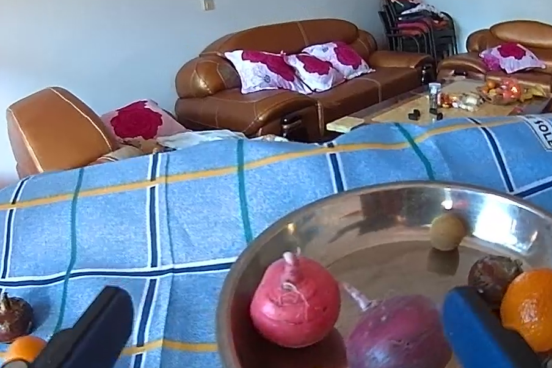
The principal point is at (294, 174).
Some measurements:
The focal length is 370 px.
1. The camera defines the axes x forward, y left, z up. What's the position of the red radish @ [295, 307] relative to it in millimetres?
(181, -5, -62)
